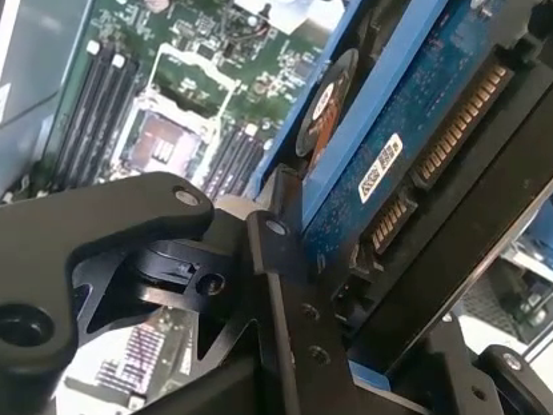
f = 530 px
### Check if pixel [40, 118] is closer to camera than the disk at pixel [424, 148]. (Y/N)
N.

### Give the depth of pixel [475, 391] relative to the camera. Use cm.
9.4 centimetres.

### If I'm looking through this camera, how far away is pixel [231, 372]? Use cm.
8.2 centimetres.

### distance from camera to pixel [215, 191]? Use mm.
495 millimetres.

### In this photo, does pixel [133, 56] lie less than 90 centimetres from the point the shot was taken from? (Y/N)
Y.

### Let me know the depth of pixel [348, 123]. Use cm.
13.1 centimetres.

